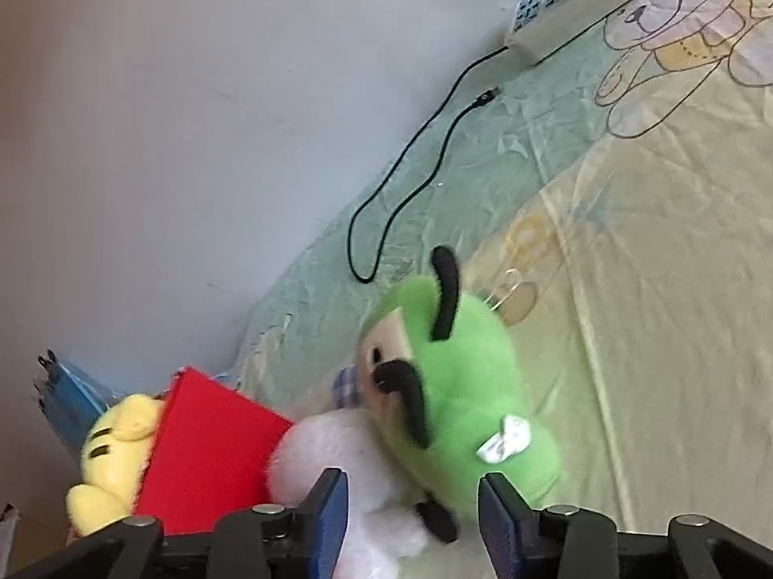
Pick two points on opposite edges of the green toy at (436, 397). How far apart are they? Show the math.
Actual size: about 6.6 cm
Edge pixels: (377, 423), (516, 364)
Size in the image = sqrt((516 - 377)^2 + (423 - 364)^2) = 151 px
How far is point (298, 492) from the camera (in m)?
0.285
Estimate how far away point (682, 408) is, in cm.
20.7
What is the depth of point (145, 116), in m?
0.661
